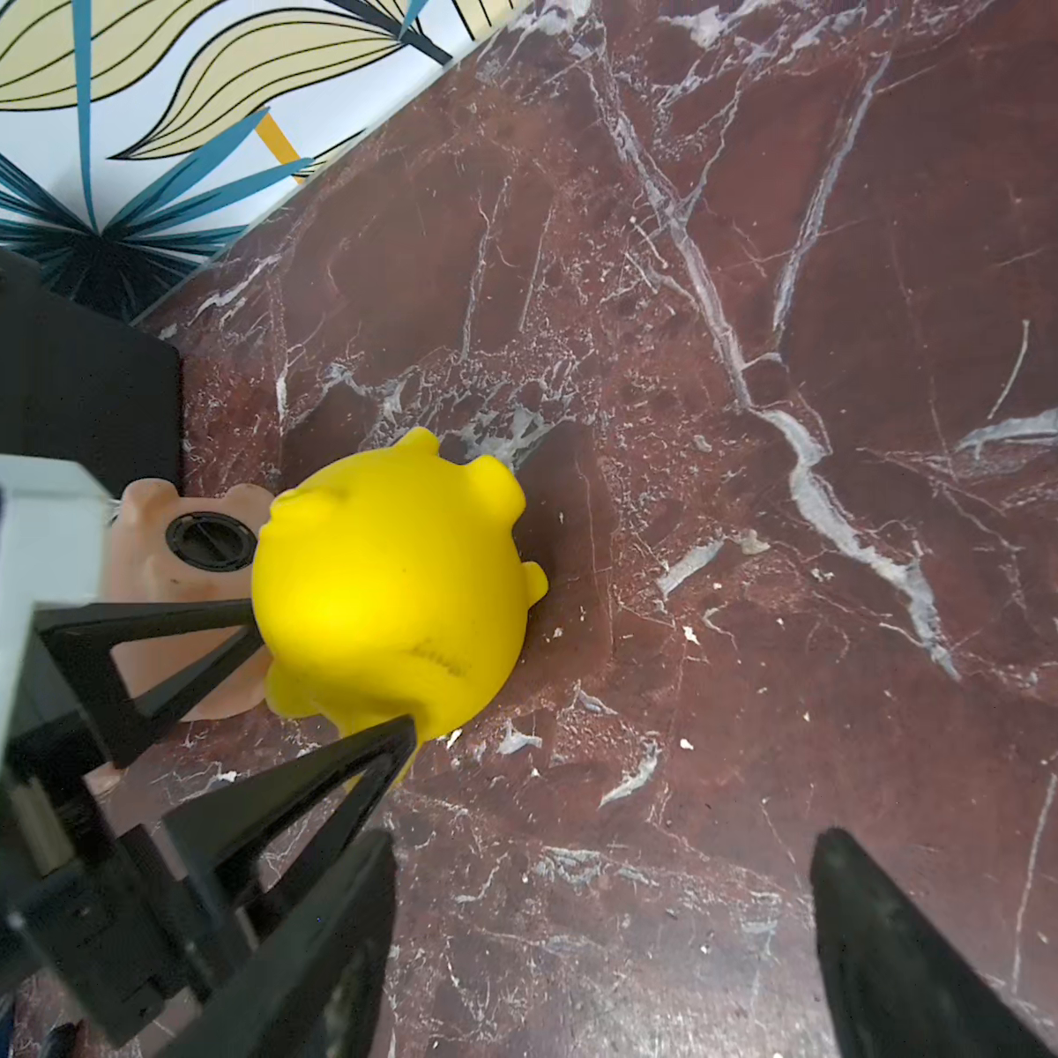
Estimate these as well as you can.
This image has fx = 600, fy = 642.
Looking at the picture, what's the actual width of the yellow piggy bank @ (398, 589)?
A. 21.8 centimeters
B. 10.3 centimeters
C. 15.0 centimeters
B.
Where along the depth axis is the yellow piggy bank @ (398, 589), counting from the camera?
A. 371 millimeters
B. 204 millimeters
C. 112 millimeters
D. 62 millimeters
B.
